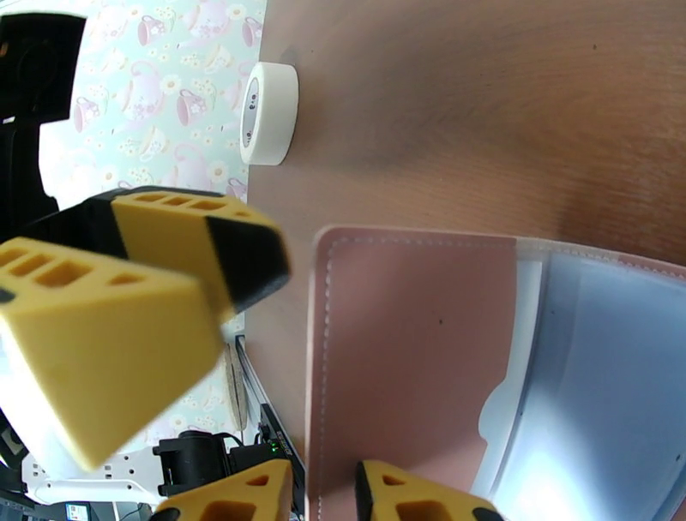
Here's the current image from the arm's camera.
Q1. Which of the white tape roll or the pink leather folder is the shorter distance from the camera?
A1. pink leather folder

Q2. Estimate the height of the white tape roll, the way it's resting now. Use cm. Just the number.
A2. 3.6

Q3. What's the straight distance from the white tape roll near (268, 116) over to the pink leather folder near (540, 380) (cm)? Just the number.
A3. 30.6

